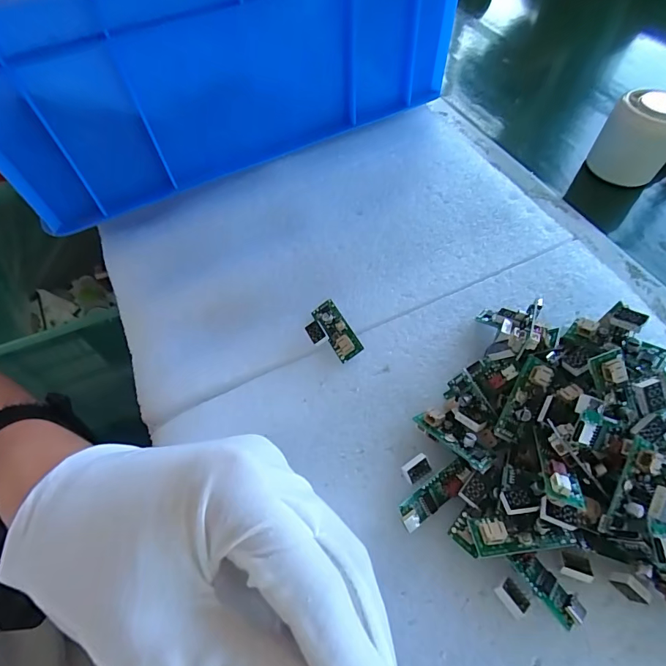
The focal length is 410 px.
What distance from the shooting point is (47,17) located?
0.197 metres

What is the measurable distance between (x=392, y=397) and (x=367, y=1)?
254 mm

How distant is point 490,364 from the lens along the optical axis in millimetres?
198

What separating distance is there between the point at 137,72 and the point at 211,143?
69 millimetres

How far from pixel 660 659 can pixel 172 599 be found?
0.176 m

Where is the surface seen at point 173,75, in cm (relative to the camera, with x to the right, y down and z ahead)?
(-9.5, -15.4, 24.5)

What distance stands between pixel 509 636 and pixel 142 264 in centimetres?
27.4

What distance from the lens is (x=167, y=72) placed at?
241 millimetres

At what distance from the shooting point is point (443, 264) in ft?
0.830

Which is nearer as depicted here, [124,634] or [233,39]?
[124,634]

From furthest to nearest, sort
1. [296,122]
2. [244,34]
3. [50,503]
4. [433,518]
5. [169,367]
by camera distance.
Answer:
[296,122], [244,34], [169,367], [433,518], [50,503]

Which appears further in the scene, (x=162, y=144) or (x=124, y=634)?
(x=162, y=144)

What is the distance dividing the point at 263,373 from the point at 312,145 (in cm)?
19.2

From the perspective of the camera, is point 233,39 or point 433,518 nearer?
point 433,518

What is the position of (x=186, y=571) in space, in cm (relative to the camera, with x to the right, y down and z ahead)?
(-4.3, 7.1, 12.1)

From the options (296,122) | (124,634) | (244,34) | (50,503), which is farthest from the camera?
(296,122)

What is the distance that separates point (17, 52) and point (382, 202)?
8.35 inches

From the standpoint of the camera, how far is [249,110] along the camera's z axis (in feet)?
0.972

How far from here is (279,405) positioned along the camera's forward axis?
20.6 cm

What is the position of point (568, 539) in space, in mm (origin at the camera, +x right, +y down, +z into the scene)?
(91, 80, 159)

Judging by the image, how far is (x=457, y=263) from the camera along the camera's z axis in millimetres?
253

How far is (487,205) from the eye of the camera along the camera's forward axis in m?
0.278

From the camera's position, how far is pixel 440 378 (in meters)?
0.212
